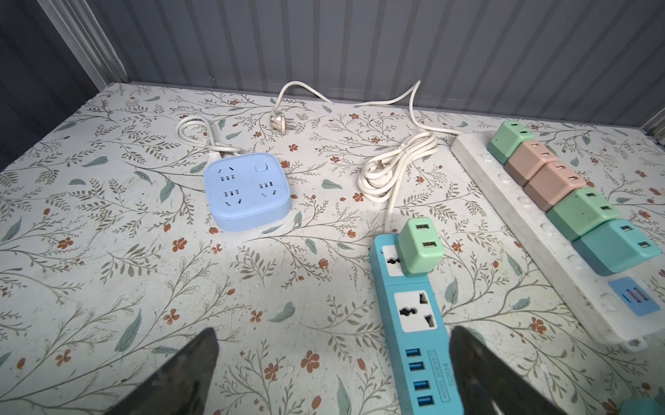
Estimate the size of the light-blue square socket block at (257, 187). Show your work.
Physical size: about 9.6 cm
Edges: (207, 200), (287, 181)
Apparent size = sqrt((287 - 207)^2 + (200 - 181)^2) = 82 px
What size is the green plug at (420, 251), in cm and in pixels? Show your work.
Physical size: about 5.3 cm
Edges: (410, 219), (428, 273)
Apparent size = sqrt((428 - 410)^2 + (273 - 219)^2) = 57 px
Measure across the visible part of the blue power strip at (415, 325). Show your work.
Physical size: about 5.5 cm
Edges: (385, 332), (442, 320)
Apparent size = sqrt((442 - 385)^2 + (332 - 320)^2) = 58 px
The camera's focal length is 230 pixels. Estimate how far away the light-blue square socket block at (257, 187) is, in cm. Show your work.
Depth = focal length * physical size / apparent size = 230 * 9.6 / 82 = 26.9 cm
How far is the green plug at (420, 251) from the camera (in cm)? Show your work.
Depth = focal length * physical size / apparent size = 230 * 5.3 / 57 = 21.4 cm
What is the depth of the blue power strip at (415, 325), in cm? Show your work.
Depth = focal length * physical size / apparent size = 230 * 5.5 / 58 = 21.8 cm
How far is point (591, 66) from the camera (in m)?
0.451
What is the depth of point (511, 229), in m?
0.316
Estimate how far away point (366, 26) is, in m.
0.426
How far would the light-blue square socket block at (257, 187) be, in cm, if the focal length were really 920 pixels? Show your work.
Depth = focal length * physical size / apparent size = 920 * 9.6 / 82 = 107.7 cm
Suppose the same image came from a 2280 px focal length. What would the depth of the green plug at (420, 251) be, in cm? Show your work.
Depth = focal length * physical size / apparent size = 2280 * 5.3 / 57 = 212.0 cm
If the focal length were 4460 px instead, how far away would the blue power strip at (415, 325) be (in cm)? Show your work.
Depth = focal length * physical size / apparent size = 4460 * 5.5 / 58 = 422.9 cm
